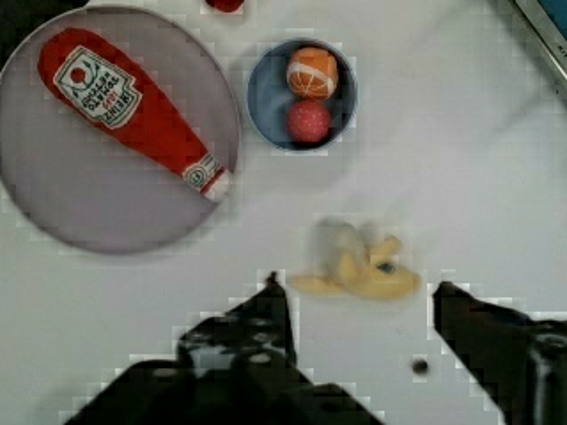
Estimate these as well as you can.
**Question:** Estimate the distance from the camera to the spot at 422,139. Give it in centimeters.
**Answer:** 59.3

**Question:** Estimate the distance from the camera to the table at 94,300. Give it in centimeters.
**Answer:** 57.5

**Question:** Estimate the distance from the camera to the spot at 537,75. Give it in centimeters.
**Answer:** 60.1

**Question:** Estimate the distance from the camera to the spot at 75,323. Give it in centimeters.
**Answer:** 57.4

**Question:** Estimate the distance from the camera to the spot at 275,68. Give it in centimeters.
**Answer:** 56.6

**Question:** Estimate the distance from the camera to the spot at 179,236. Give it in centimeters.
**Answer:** 57.3

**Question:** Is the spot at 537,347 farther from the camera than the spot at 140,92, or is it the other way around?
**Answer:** spot at 140,92

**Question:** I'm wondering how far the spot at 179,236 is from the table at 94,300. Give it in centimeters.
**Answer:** 11.4

